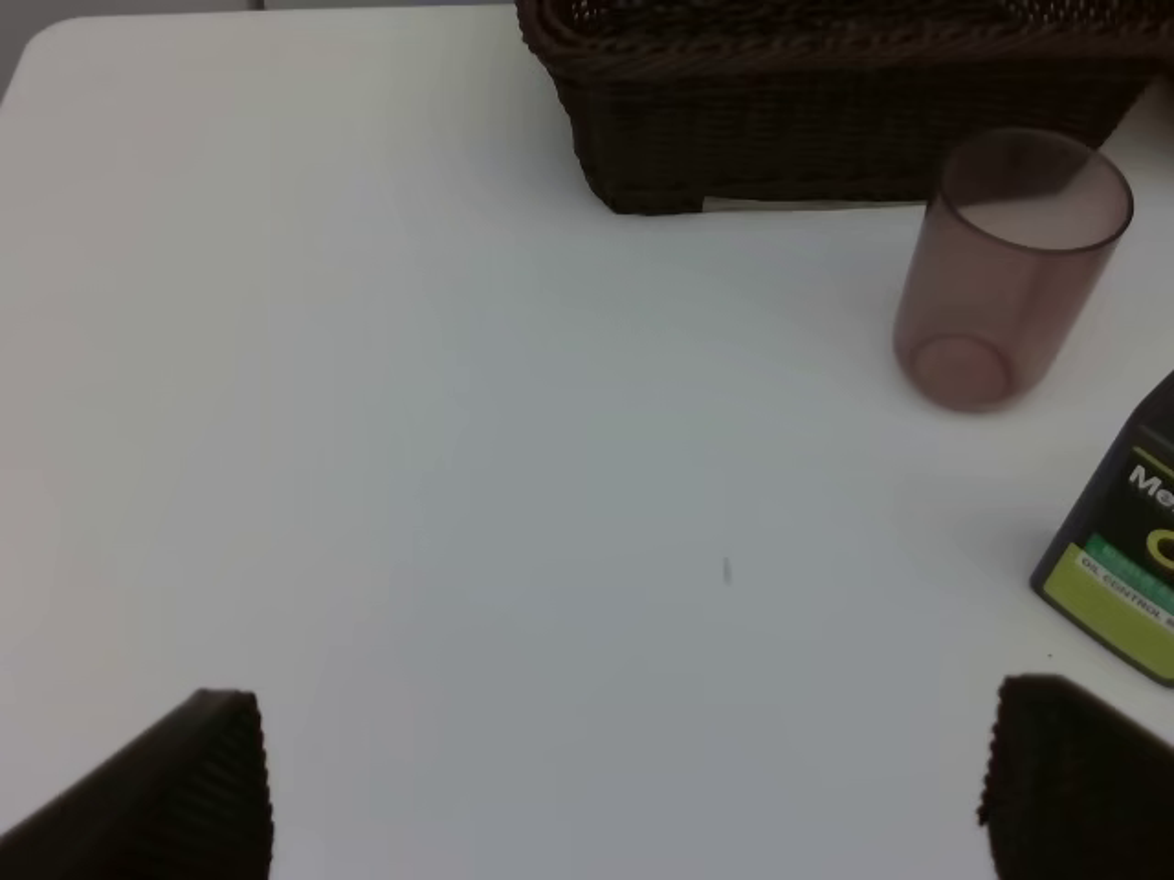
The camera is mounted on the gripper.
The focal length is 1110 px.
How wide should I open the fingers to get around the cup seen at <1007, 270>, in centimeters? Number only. 7
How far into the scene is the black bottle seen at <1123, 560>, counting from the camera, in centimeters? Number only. 37
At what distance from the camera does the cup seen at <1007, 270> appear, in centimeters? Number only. 41
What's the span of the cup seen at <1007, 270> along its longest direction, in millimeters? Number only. 115
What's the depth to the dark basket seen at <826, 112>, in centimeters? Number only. 51
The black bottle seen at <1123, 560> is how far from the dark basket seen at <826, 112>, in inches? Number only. 9
